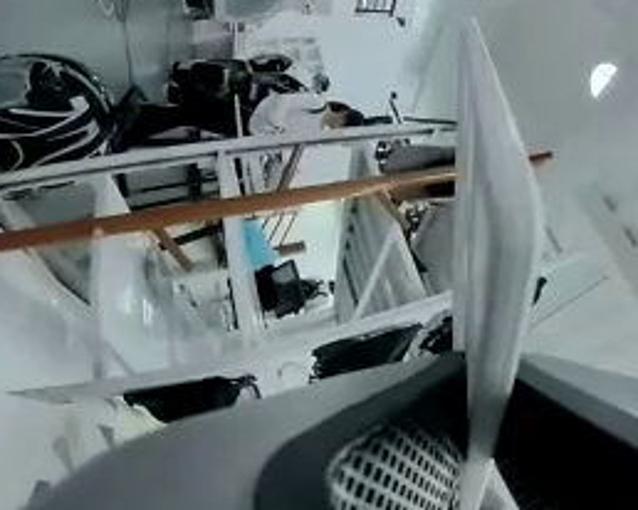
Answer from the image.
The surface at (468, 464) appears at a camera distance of 105 millimeters.
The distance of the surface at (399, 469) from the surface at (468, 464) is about 36 millimeters.
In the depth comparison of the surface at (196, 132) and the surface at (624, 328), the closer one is the surface at (624, 328).
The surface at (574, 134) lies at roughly 1735 millimeters from the camera.
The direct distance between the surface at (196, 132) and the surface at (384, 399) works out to 2647 millimeters.
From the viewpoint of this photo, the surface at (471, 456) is 104 millimeters away.
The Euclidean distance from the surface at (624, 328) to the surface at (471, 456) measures 2541 millimeters.
